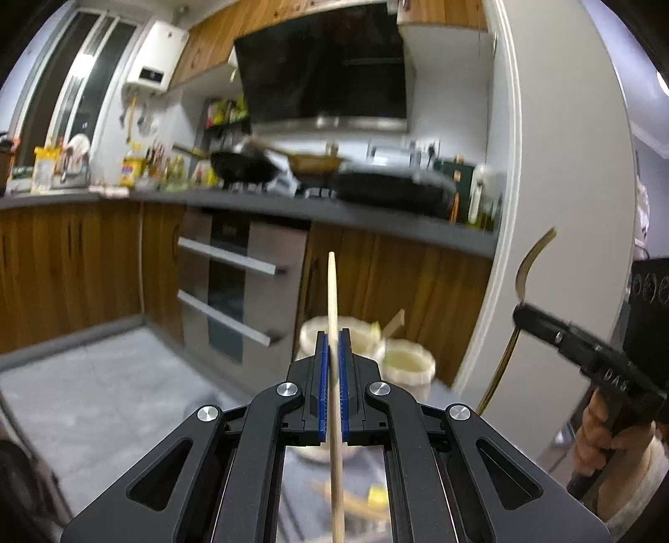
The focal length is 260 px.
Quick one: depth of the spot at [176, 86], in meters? The spot at [176, 86] sits about 1.121 meters away.
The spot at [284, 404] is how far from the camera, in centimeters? Around 7.2 centimeters.
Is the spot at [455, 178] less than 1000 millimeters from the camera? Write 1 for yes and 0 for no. 1
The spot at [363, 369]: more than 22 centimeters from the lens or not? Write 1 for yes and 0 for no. 0
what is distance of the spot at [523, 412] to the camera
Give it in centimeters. Maybe 35.2 centimeters.
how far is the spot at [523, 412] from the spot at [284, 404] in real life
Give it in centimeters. Roughly 53.1 centimeters in a straight line.
